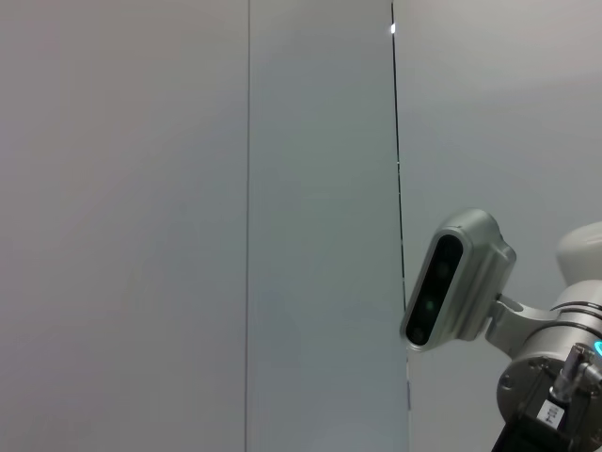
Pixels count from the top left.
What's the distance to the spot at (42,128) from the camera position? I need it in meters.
The camera is separated from the spot at (42,128) by 0.464 meters.
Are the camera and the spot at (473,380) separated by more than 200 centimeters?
nope
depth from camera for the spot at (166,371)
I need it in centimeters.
From where the picture was taken, the spot at (166,371) is about 52.2 centimeters away.
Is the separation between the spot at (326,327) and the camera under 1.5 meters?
yep
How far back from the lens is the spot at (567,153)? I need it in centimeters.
The distance between the lens and the spot at (567,153) is 78.4 centimeters.
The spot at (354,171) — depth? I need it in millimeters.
Measured from the camera, the spot at (354,171) is 785 millimeters away.
